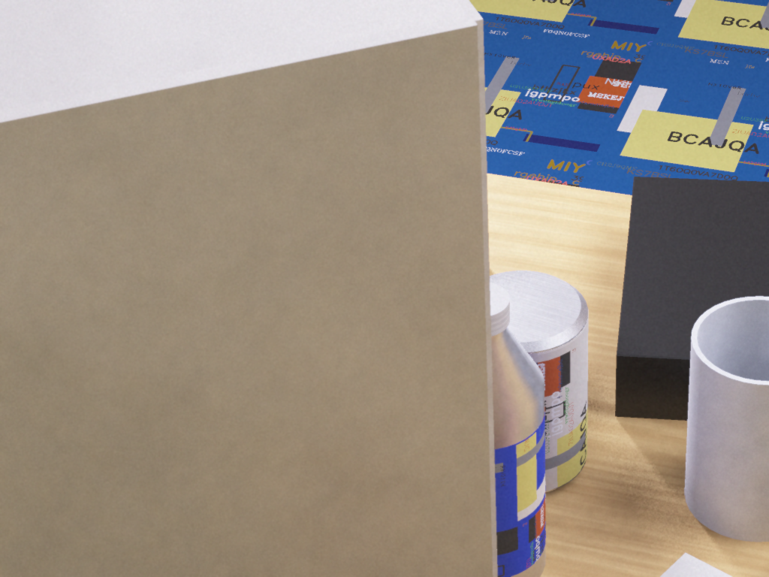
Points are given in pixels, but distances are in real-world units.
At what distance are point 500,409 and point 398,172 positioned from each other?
1.067 ft

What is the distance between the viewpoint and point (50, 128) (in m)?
0.708

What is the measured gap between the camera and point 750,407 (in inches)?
43.73

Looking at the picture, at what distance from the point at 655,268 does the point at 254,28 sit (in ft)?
1.951

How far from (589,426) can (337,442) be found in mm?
449

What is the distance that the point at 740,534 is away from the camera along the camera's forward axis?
3.820ft

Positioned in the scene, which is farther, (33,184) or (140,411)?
(140,411)

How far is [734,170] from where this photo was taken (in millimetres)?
2617

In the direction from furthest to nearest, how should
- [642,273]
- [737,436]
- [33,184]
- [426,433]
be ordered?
[642,273]
[737,436]
[426,433]
[33,184]

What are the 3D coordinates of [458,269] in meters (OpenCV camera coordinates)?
(0.028, -0.007, 0.795)

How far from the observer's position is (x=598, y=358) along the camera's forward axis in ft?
4.273

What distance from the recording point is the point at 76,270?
29.24 inches

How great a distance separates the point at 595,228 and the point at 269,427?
64.0cm

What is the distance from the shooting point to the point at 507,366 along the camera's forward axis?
1.066 m

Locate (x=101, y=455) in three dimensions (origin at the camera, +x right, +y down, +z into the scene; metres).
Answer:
(-0.106, 0.062, 0.792)

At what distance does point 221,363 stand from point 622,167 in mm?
1891

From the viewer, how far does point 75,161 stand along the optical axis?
71.8 centimetres

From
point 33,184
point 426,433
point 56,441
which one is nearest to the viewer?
point 33,184

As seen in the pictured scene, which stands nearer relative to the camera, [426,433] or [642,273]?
[426,433]

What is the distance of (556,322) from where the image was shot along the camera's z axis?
1.152 metres

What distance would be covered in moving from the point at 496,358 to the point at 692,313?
23.3cm

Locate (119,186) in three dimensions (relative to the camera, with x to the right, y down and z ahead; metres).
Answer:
(-0.091, -0.035, 0.729)
